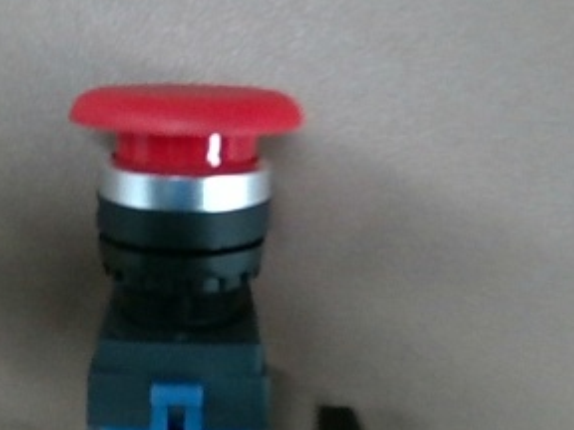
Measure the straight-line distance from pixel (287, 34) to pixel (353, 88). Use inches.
approx. 0.7 inches
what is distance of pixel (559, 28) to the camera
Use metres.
approx. 0.156 metres
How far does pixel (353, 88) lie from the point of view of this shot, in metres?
approx. 0.153 metres
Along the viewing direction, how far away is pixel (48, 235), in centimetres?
approx. 15.1 centimetres
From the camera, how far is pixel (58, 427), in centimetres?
approx. 15.7 centimetres
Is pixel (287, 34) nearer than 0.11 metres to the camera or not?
no
